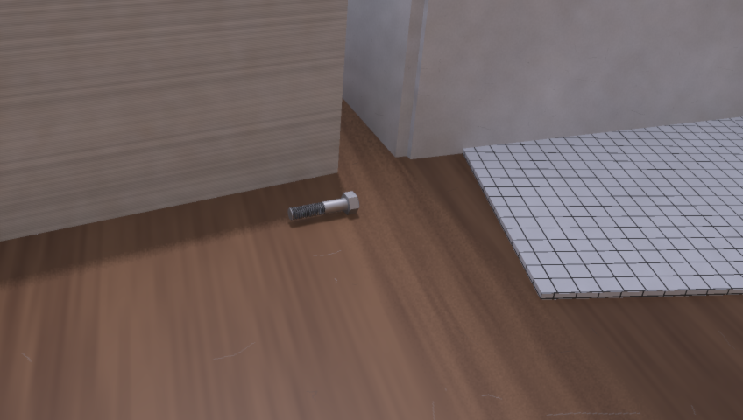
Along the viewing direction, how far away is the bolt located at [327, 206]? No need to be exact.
That's 28 centimeters.
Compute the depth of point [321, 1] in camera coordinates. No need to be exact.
It's roughly 27 centimeters from the lens.
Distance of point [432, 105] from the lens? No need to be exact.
32 centimeters, roughly.
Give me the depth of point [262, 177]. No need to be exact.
Depth: 29 centimeters.
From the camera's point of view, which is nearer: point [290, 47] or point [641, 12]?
It's point [290, 47].
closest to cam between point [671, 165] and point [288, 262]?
The nearer one is point [288, 262].
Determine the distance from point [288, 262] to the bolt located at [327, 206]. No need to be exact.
Roughly 3 centimeters in a straight line.
